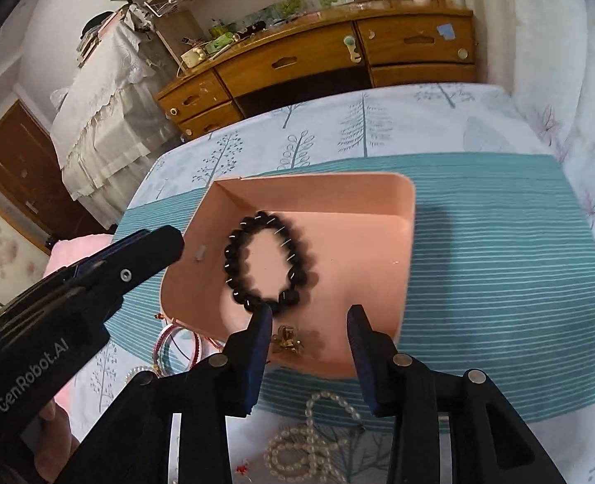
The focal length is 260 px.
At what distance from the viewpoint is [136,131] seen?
35.85 inches

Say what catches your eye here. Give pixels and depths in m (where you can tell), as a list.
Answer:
- small gold trinket (287, 339): 0.157 m
- black-bead bracelet (268, 262)

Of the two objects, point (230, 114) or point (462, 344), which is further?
point (230, 114)

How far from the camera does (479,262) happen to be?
13.8 centimetres

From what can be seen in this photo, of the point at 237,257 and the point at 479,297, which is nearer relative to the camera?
the point at 479,297

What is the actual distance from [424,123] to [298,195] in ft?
0.545

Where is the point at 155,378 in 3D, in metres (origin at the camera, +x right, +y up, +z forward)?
(-0.047, -0.044, 0.065)

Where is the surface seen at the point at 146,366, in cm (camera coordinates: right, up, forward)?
(-14.8, -11.9, 19.5)

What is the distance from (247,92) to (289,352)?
88.7 cm

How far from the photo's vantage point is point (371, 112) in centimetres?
26.9

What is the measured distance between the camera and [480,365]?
0.106m

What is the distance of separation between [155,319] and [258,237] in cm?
13.8

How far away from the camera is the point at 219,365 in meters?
0.073

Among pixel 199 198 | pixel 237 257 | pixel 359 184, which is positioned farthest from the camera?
pixel 199 198

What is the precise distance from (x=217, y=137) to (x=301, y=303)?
0.338 metres

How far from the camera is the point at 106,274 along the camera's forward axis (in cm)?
7.5

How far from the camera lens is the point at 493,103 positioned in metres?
0.209

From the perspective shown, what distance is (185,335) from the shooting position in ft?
0.647
